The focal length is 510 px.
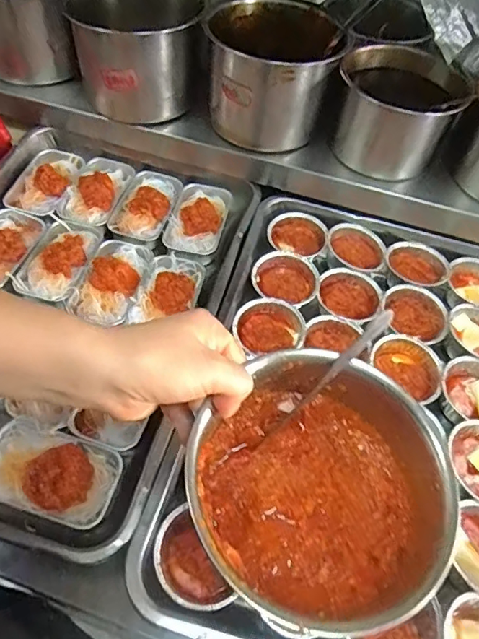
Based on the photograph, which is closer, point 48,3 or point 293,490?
point 293,490

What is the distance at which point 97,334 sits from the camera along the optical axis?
281 mm

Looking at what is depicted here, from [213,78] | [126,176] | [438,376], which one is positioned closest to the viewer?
[438,376]

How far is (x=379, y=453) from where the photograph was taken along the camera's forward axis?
0.37m

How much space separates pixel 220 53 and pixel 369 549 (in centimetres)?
53.1

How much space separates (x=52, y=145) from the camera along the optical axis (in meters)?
0.70

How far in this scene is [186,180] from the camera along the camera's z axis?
2.323ft

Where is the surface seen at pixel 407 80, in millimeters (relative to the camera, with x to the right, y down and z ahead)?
(218, -311, 641)

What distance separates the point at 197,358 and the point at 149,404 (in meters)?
0.04

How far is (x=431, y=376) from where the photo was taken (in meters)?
0.56

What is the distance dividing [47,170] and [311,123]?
0.36 metres

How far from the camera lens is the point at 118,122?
666mm

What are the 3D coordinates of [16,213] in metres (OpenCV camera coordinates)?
(-0.285, -0.136, 0.630)

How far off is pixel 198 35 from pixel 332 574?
548 millimetres

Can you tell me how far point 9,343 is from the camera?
27.5 centimetres

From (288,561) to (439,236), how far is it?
1.527ft

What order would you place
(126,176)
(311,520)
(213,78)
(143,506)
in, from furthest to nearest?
1. (126,176)
2. (213,78)
3. (143,506)
4. (311,520)

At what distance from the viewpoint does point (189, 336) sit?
0.999 feet

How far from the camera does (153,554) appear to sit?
0.42 meters

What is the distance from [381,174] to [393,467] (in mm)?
405

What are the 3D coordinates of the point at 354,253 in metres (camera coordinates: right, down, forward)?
(0.147, -0.086, 0.651)

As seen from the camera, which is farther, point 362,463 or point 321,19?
point 321,19

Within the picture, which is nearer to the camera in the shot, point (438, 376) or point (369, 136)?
point (438, 376)
